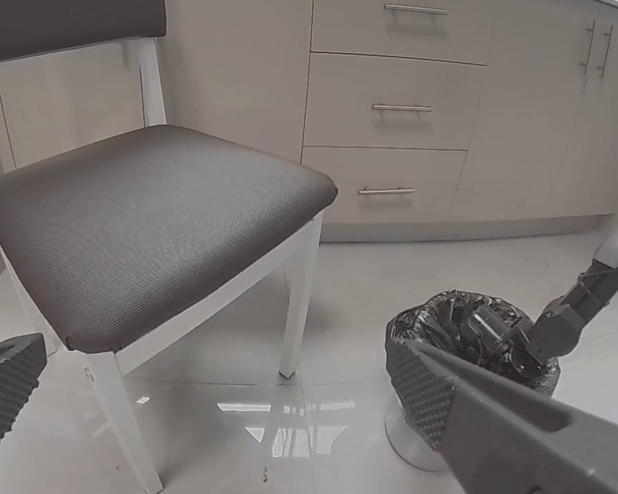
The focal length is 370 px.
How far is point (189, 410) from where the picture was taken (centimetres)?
Approximately 65.0 centimetres.

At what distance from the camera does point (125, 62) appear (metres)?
Roughly 0.656 metres from the viewpoint.

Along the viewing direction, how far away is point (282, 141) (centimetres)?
Looks like 84.7 centimetres.

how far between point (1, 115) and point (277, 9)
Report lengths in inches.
They're about 28.0 inches apart.

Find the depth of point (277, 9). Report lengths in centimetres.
About 65.8 centimetres from the camera.

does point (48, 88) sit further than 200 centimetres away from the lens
No

